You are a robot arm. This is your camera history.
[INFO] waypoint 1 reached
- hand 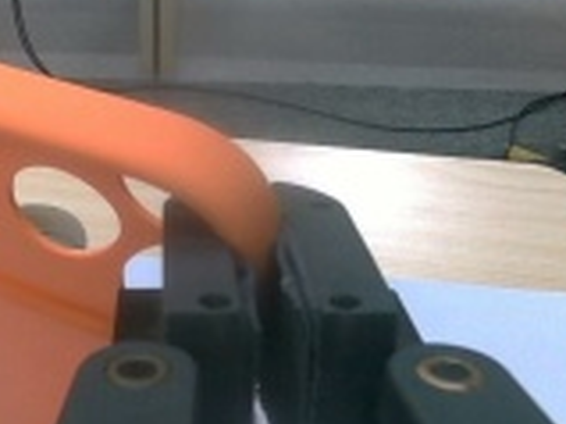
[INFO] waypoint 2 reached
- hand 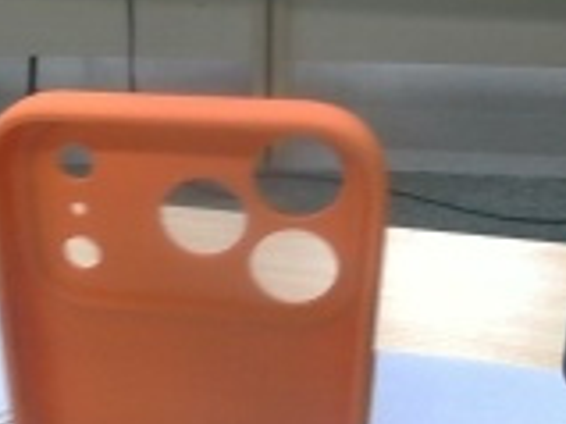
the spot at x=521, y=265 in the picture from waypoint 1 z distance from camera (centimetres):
34.0
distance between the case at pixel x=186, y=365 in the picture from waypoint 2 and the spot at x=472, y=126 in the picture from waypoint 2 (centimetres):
159.0
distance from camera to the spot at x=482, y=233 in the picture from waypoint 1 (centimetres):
35.2
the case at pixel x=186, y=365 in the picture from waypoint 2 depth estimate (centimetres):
16.1
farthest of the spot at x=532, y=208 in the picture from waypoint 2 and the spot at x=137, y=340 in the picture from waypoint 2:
spot at x=532, y=208 in the picture from waypoint 2
